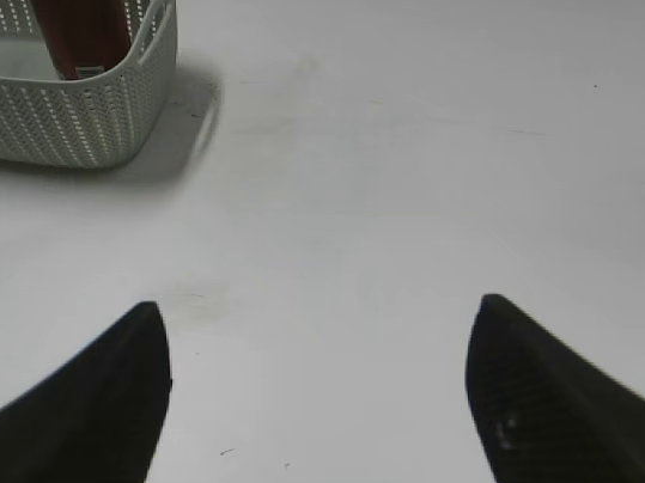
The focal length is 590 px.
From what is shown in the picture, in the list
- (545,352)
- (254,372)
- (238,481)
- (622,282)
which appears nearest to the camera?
(545,352)

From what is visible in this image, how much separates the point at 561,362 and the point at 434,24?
47.8 centimetres

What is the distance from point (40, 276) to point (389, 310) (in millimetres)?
213

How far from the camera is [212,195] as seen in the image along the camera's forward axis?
1.316ft

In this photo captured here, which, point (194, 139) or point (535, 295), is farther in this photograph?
point (194, 139)

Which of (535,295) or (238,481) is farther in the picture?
(535,295)

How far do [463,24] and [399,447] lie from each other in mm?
375

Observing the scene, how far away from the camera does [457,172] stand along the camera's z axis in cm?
41.9

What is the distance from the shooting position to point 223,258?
0.372m

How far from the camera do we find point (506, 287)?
0.367 meters

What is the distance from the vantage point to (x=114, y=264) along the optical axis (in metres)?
0.368

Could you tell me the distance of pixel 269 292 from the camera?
1.182 feet

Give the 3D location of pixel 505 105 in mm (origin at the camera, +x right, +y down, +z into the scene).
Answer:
(144, -107, 459)

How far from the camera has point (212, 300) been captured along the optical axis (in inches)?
13.99

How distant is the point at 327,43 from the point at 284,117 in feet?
0.316

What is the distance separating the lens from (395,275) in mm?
369

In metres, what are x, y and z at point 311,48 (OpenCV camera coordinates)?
(-0.009, -0.163, 0.493)

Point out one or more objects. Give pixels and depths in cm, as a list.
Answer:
- cola [81, 14]: 35.4 cm
- basket [74, 122]: 35.3 cm
